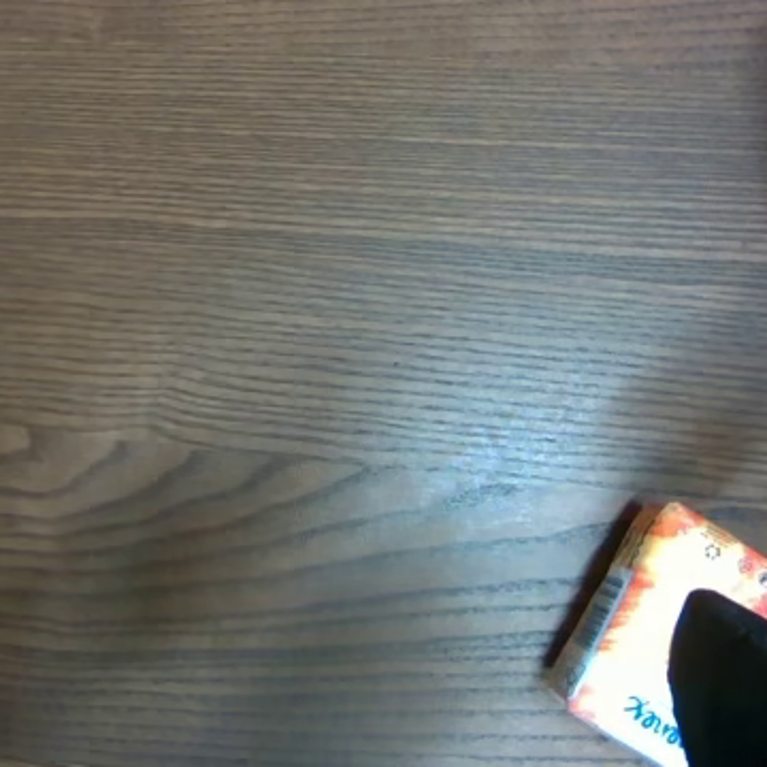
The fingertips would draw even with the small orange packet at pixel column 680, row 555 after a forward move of 10.1cm.
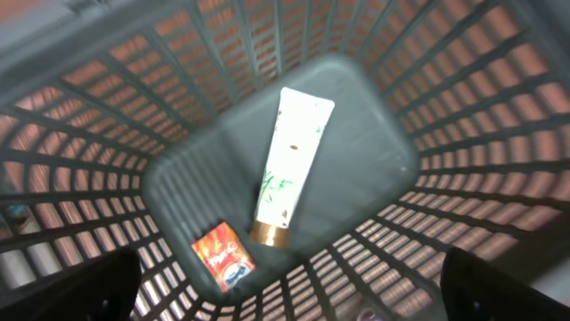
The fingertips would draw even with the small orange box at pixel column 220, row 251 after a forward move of 20.5cm.
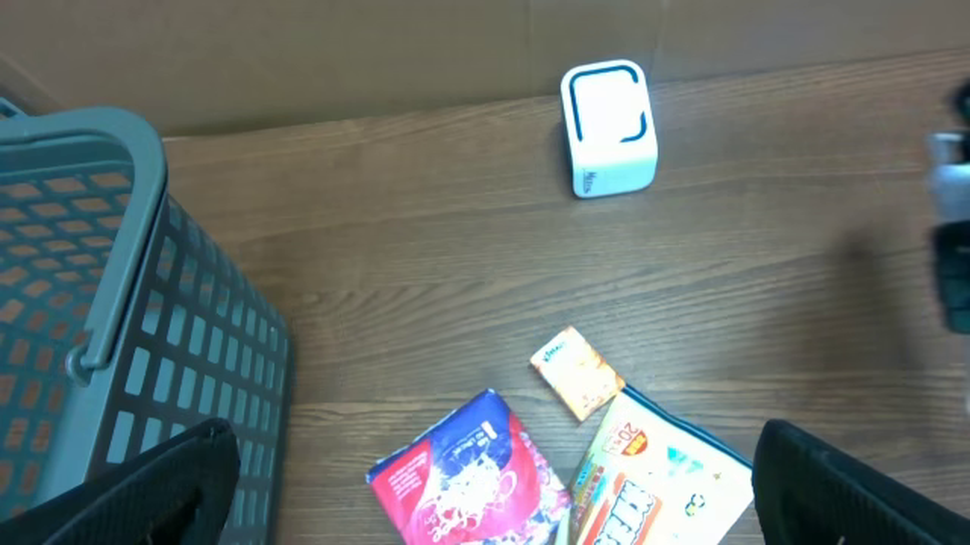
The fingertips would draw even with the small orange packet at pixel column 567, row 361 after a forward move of 30.7cm.
